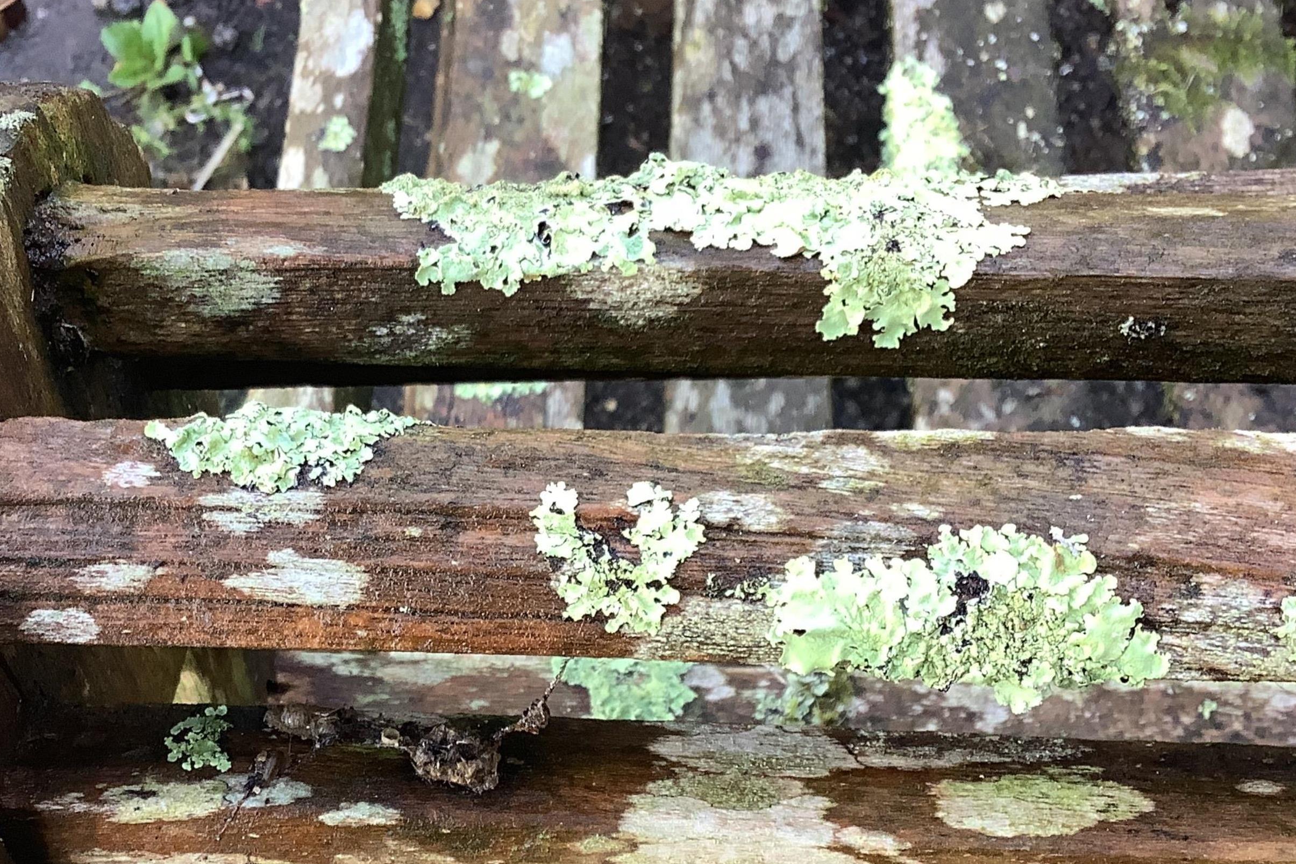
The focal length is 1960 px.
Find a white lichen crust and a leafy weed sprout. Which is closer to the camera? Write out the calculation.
White lichen crust: pixel (716, 208), depth ~ 48.9 cm
Leafy weed sprout: pixel (172, 85), depth ~ 128.5 cm
Comparison: 48.9 < 128.5
Answer: white lichen crust
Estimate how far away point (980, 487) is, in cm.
42.2
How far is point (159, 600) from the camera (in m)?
0.427
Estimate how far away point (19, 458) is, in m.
0.434
